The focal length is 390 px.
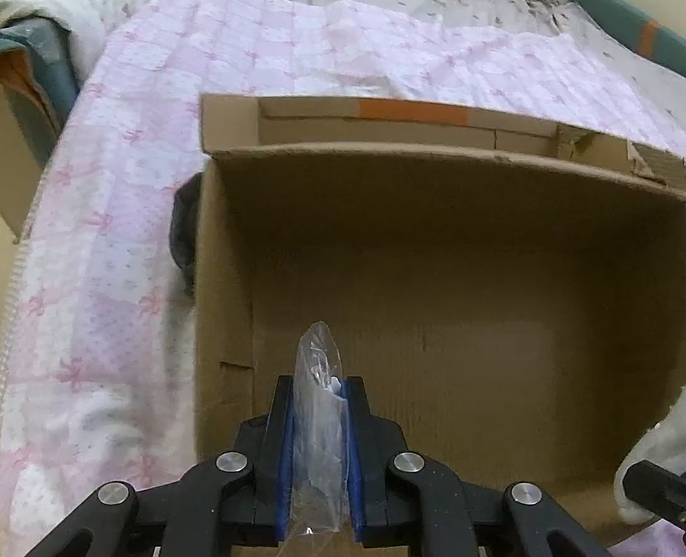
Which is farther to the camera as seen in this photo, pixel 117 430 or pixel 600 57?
pixel 600 57

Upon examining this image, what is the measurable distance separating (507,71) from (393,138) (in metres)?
0.42

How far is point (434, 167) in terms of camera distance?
0.16 meters

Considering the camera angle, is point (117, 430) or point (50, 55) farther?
point (50, 55)

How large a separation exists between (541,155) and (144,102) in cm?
42.8

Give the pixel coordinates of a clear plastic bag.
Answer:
(320, 424)

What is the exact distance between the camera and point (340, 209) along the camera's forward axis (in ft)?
0.64

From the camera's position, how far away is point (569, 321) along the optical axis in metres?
0.25

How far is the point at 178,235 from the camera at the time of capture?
0.847 feet

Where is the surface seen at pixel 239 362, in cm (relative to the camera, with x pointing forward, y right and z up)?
(19.0, -5.2, -4.3)

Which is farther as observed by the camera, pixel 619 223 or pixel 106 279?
pixel 106 279

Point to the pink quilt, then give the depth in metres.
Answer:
[323, 46], 0.563 metres

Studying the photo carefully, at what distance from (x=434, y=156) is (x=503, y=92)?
47.3 cm

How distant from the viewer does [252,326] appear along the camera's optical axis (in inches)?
9.06

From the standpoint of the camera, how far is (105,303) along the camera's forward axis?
251 mm

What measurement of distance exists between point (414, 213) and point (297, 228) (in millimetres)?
66

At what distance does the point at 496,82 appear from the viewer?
52.4cm

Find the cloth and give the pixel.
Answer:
[669, 437]

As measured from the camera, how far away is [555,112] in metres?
0.49

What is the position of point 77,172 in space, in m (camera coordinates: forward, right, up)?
(0.301, -0.255, 0.104)

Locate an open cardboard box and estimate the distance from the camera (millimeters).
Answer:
(449, 260), 250 millimeters
